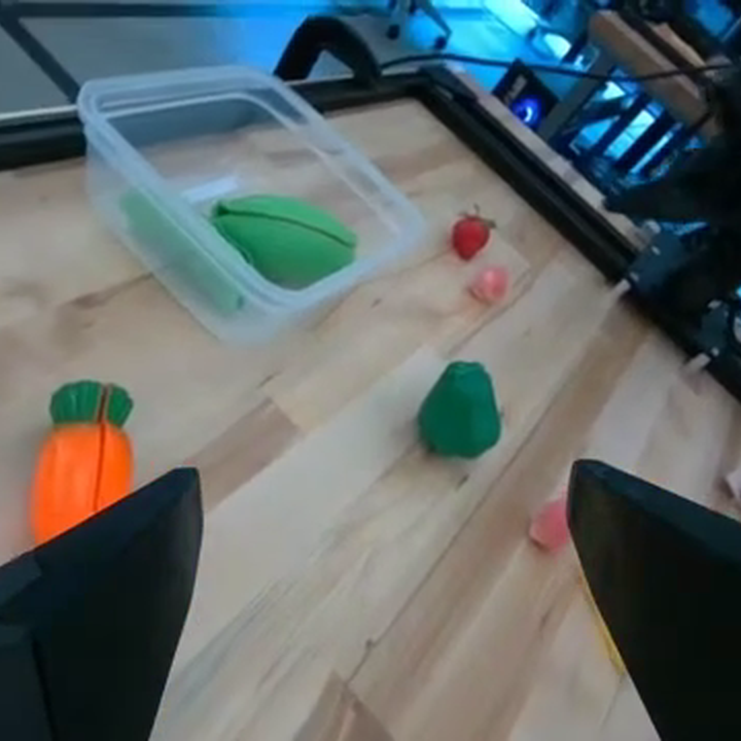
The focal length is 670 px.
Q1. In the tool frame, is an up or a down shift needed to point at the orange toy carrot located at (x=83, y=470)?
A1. Down.

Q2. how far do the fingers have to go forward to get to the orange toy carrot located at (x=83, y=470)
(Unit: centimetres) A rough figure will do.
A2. ~13 centimetres.

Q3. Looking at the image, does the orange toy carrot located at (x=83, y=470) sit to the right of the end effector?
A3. No.

